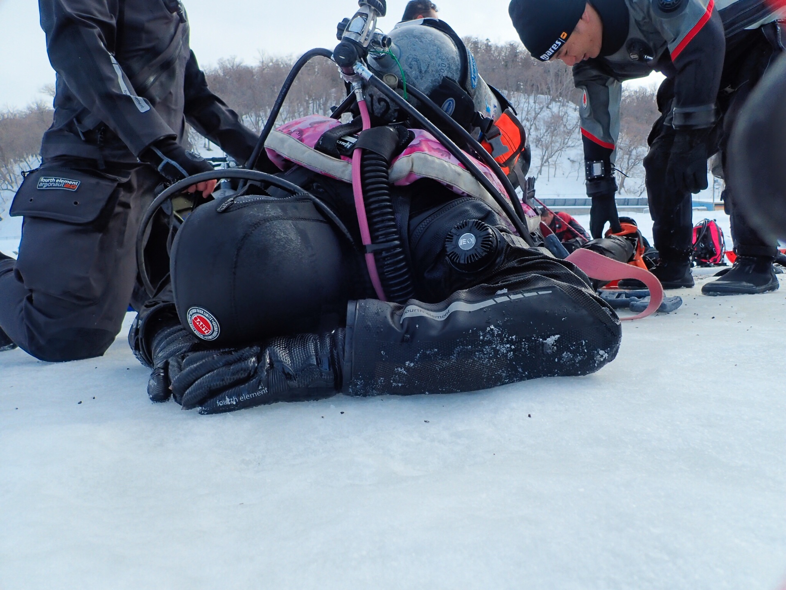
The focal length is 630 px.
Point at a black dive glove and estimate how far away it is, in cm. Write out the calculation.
Location: (245, 371)
Endpoints: (151, 377), (339, 364)
Apparent size = √((339 − 151)² + (377 − 364)²) = 188 px
True size ≈ 25.3 cm
Distance = focal length × true size / apparent size = 630 × 25.3 / 188 = 84.8 cm
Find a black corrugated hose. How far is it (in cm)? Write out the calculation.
Location: (384, 228)
Endpoints: (367, 149), (400, 302)
Apparent size = √((400 − 367)² + (302 − 149)²) = 157 px
True size ≈ 23.7 cm
Distance = focal length × true size / apparent size = 630 × 23.7 / 157 = 95.1 cm
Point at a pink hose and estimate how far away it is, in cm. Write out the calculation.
Location: (362, 207)
Endpoints: (358, 101), (380, 300)
Apparent size = √((380 − 358)² + (300 − 101)²) = 200 px
True size ≈ 30.2 cm
Distance = focal length × true size / apparent size = 630 × 30.2 / 200 = 95.1 cm
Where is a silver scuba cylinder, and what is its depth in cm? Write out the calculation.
Location: (426, 69)
Endpoints: (371, 53), (498, 102)
Apparent size = √((498 − 371)² + (102 − 53)²) = 136 px
True size ≈ 26.9 cm
Distance = focal length × true size / apparent size = 630 × 26.9 / 136 = 124.6 cm
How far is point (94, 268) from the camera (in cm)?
136.6
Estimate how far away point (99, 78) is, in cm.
127.5
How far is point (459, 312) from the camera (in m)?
0.834
